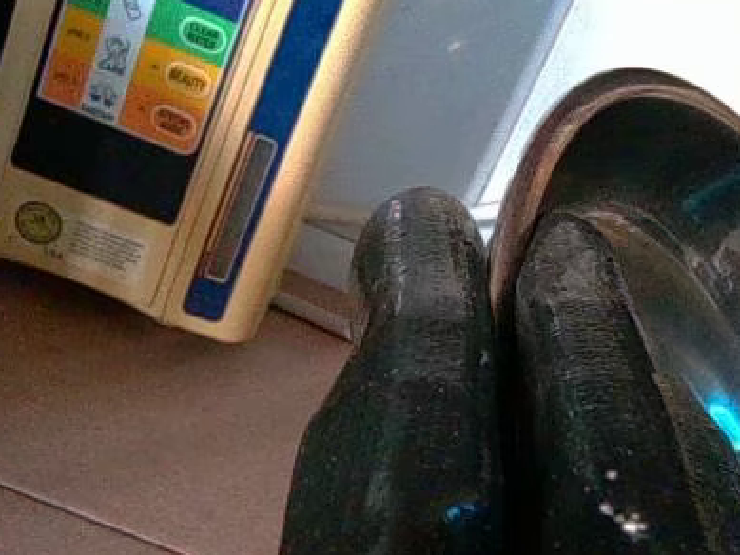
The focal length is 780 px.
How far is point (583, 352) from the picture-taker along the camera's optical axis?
6.9 centimetres

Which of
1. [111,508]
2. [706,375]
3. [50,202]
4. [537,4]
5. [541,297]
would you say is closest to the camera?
[541,297]

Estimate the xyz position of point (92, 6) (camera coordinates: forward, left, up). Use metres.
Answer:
(0.305, 0.108, 0.106)

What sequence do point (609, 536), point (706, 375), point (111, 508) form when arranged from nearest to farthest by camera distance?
point (609, 536)
point (706, 375)
point (111, 508)

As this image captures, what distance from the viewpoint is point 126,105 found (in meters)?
0.32

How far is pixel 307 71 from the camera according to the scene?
1.028ft

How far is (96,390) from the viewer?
33.0 cm

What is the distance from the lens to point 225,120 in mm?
321

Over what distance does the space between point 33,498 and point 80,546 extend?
0.080 ft

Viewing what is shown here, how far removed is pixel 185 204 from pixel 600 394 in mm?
289

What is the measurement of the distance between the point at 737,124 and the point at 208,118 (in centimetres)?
21.5

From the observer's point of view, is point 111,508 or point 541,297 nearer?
point 541,297

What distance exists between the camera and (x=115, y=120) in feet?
1.05

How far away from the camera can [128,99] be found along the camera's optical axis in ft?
1.04

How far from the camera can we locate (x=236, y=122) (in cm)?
32.1

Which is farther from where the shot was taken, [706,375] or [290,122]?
[290,122]

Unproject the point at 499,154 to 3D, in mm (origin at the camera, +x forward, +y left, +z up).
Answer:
(486, -83, 78)

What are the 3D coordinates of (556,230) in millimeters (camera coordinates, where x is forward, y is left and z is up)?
(94, -23, 6)

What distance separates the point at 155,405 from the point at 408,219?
267 mm

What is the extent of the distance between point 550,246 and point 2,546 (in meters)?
0.22

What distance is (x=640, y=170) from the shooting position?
16.9 centimetres

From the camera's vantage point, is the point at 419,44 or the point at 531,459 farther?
the point at 419,44
